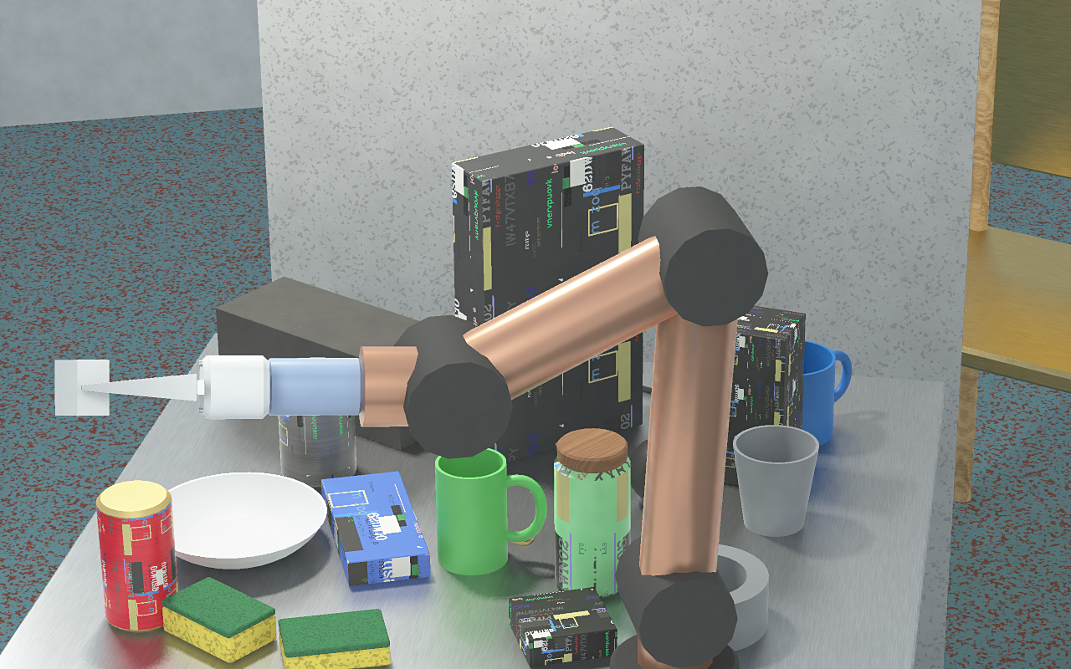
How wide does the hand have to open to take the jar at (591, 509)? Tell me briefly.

About 0.07 m, judging by the image.

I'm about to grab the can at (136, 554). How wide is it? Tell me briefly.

0.06 m

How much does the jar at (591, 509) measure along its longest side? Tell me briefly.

Around 0.14 m long.

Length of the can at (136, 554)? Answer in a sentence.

I make the can at (136, 554) about 0.13 m.

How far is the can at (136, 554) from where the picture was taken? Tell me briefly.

About 2.51 m.

